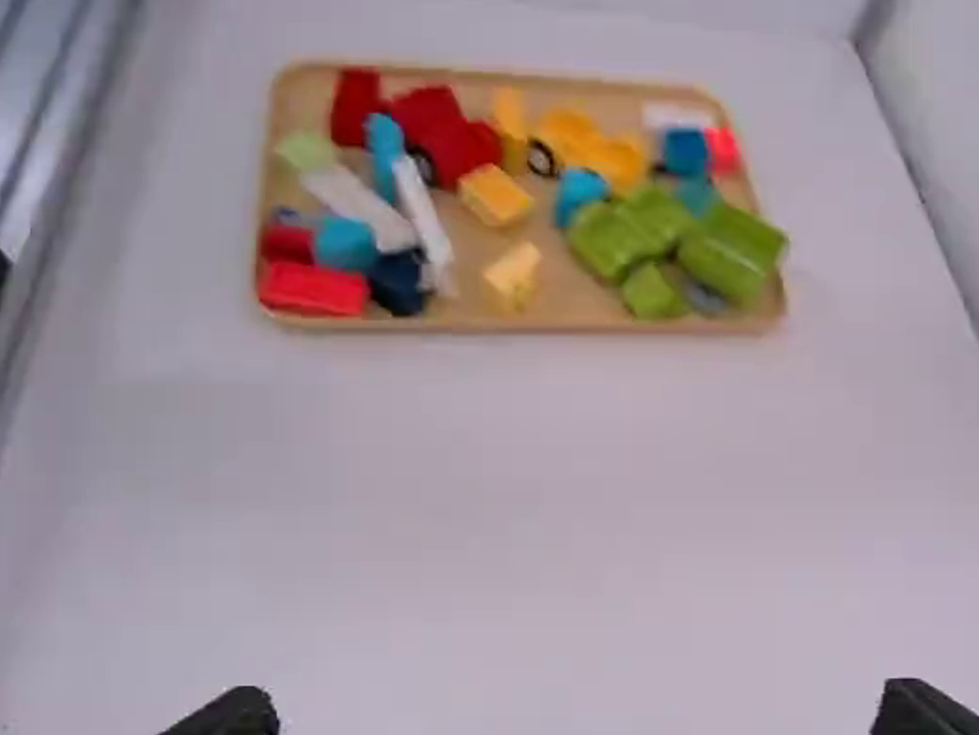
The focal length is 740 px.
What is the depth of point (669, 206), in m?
0.56
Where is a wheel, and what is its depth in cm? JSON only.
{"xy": [541, 161], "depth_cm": 58.2}
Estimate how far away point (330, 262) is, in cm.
48.0
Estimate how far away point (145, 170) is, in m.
0.52
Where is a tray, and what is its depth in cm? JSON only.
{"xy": [575, 302], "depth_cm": 52.8}
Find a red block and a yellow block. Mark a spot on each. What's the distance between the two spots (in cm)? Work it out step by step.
Red block: at (290, 285), depth ≈ 47.4 cm
Yellow block: at (511, 276), depth ≈ 49.0 cm
Offset across the image ≈ 14.1 cm
Depth offset = 49.0 − 47.4 = 1.6 cm
Straight-line distance = √(offset across the image² + depth offset²) = √(14.1² + 1.6²) = 14.2 cm
